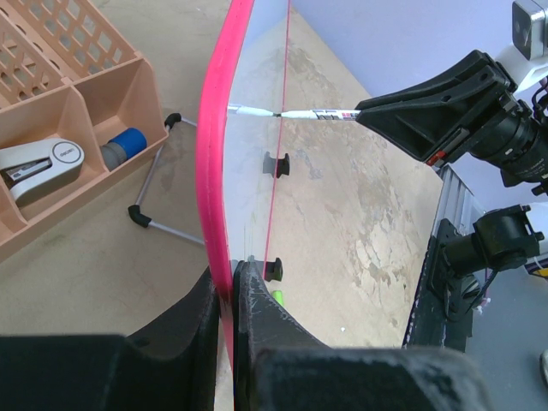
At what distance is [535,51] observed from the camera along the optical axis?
31.6 cm

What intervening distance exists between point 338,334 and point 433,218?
1.307 ft

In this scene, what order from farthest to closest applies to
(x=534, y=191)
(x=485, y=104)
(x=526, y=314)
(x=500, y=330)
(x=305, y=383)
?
(x=526, y=314) → (x=500, y=330) → (x=534, y=191) → (x=485, y=104) → (x=305, y=383)

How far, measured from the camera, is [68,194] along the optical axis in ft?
0.966

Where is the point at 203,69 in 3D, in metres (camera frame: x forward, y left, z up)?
(0.512, 0.100, 0.190)

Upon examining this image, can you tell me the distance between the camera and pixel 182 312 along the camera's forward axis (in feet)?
0.295

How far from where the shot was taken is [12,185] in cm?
25.6

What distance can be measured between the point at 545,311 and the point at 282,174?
755 millimetres

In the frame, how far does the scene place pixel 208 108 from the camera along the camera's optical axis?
0.094 m

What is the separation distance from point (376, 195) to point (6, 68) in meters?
0.541

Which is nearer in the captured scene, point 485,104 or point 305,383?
point 305,383

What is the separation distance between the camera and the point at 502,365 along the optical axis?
63.3 centimetres

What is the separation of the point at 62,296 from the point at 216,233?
0.245 m

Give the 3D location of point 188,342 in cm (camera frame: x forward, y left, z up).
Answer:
(6.9, 1.6, -2.6)

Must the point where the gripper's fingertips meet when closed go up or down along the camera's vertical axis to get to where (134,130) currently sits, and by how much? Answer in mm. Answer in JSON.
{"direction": "up", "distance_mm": 101}

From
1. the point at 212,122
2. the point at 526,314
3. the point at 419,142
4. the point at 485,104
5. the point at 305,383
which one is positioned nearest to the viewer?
the point at 305,383

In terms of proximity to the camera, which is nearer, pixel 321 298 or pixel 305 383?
pixel 305 383

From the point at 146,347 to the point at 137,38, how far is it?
19.12 inches

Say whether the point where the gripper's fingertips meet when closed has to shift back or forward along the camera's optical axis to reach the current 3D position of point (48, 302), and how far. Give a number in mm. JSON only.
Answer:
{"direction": "forward", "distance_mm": 127}

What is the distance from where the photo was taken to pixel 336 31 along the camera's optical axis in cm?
82.5

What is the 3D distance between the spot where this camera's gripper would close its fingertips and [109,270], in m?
0.213

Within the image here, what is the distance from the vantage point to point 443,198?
807mm

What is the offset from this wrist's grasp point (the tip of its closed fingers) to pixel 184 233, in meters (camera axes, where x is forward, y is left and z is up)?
(0.227, 0.077, -0.002)

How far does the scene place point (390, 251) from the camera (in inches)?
23.53

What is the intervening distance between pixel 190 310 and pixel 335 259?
0.428m

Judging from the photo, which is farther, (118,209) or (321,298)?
(321,298)

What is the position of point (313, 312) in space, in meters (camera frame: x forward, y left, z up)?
(0.439, -0.047, -0.127)
